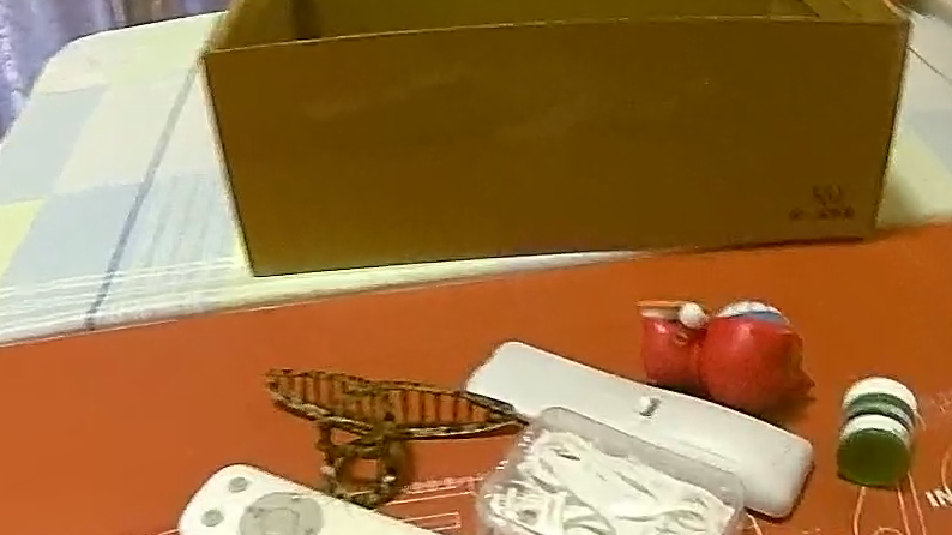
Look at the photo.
### If the robot exchanged the positions of the green-white small jar and the striped brown hair clip, would the green-white small jar appear on the left or right of the striped brown hair clip?
Left

### Suppose the red toy stays put and the green-white small jar gets nudged toward it. Seen from the camera, does the green-white small jar slide right or left?
Left

### Which side of the striped brown hair clip, right or left from the camera's view, is farther from the red toy for a hand to reach in?
Left

### If you need the longer item, which of the green-white small jar or the open brown cardboard box at pixel x=554, y=125 should you not choose?
The green-white small jar

